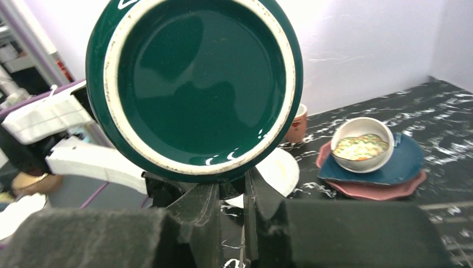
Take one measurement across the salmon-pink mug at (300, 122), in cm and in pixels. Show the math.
Actual size ≈ 9.5 cm
Edges: (292, 142), (307, 109)
Apparent size = sqrt((307 - 292)^2 + (142 - 109)^2) = 36 px
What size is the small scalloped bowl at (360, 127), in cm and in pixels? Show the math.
Actual size ≈ 11.2 cm
Edges: (331, 145), (393, 145)
Apparent size = 393 - 331 = 62 px
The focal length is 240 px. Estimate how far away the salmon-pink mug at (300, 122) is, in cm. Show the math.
Depth = focal length * actual size / apparent size = 240 * 9.5 / 36 = 63.3 cm
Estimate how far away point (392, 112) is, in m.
0.638
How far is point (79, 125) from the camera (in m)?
0.375
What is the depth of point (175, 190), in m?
0.439
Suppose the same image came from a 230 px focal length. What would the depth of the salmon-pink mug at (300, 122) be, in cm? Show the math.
Depth = focal length * actual size / apparent size = 230 * 9.5 / 36 = 60.7 cm
